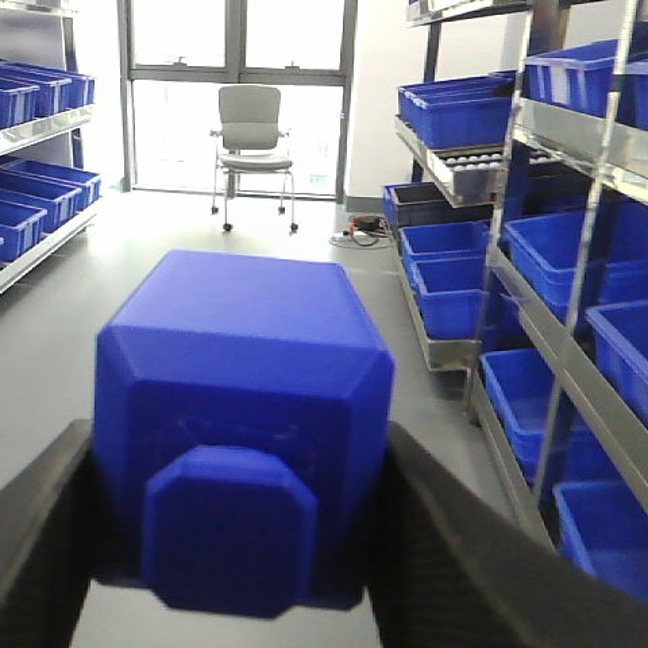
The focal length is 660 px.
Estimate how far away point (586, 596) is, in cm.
6.9
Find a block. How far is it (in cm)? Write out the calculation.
Pixel: (245, 392)
Endpoints: (94, 417), (384, 452)
Apparent span = sqrt((384 - 94)^2 + (452 - 417)^2) = 292 px
Physical span ≈ 4.5 cm
Depth = focal length * physical span / apparent span = 660 * 4.5 / 292 = 10.2 cm
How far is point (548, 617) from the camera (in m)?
0.07
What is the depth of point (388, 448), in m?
0.11
